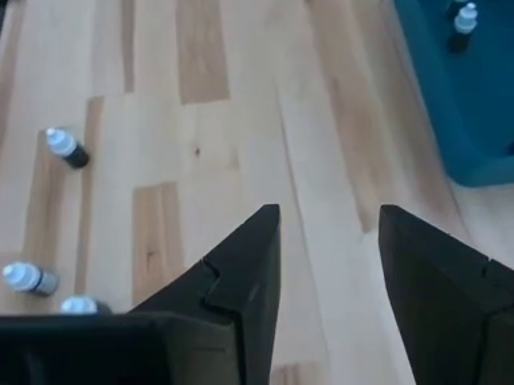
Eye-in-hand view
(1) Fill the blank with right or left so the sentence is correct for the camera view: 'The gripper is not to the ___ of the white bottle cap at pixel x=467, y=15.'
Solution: right
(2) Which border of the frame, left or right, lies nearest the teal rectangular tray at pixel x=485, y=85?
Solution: right
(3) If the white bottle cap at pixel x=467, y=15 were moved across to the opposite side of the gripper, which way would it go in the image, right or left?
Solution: left
